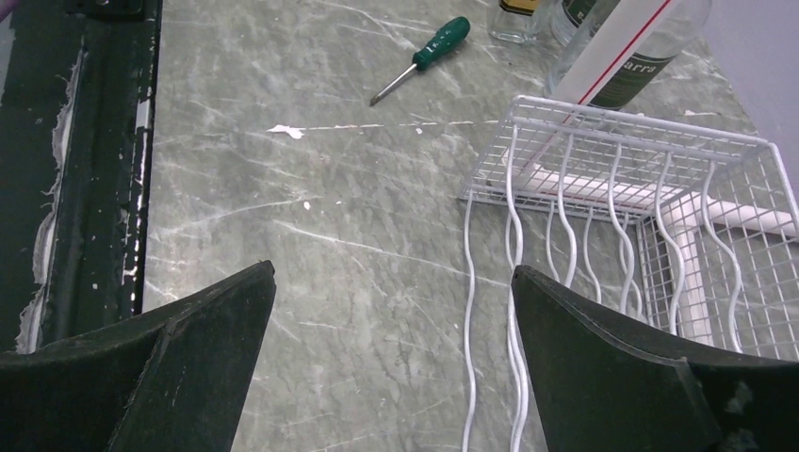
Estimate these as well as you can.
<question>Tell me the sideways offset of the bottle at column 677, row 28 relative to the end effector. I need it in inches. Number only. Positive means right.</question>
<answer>9.5</answer>
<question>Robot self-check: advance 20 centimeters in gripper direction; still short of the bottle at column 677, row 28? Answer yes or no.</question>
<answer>yes</answer>
